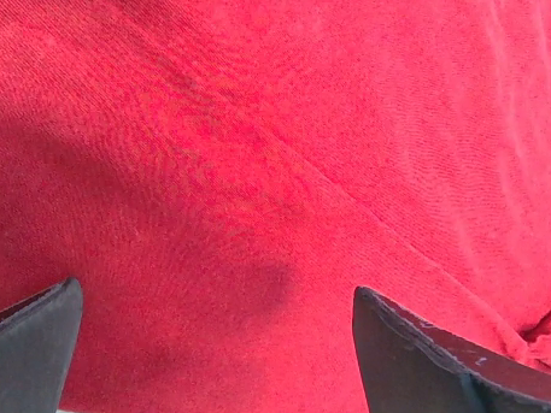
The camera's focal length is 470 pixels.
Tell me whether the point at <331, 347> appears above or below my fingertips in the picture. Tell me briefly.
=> The point at <331, 347> appears below the fingertips in the picture.
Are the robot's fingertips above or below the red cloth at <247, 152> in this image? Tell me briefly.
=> In the image, the robot's fingertips are below the red cloth at <247, 152>.
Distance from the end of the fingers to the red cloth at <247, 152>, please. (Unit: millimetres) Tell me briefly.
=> Approximately 57 millimetres.
